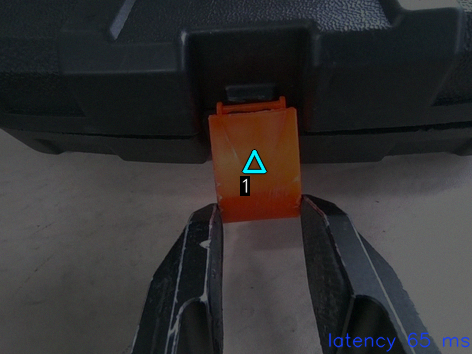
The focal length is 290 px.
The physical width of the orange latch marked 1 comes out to 2.6 centimeters.
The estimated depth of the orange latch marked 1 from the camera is 8.8 centimeters.
